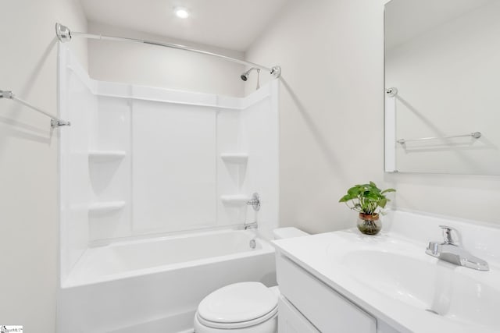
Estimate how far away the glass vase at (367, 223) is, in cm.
99.1
